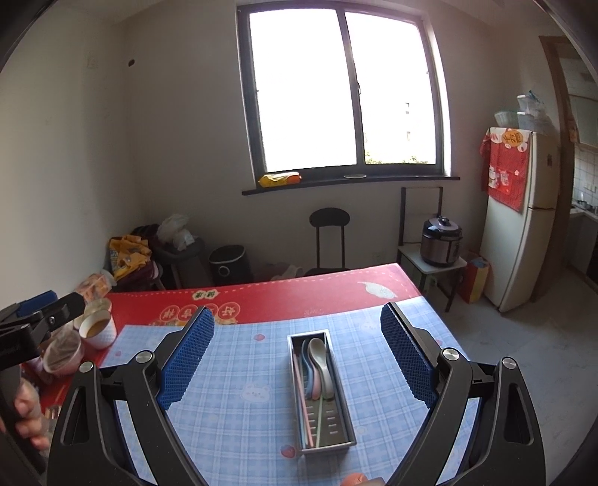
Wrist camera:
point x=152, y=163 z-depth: 49 inches.
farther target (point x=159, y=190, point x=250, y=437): Point x=159, y=190.
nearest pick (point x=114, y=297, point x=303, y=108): Point x=114, y=297.
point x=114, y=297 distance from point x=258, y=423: 33 inches.
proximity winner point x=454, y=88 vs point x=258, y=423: Point x=258, y=423.
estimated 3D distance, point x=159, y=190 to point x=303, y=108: 43 inches.
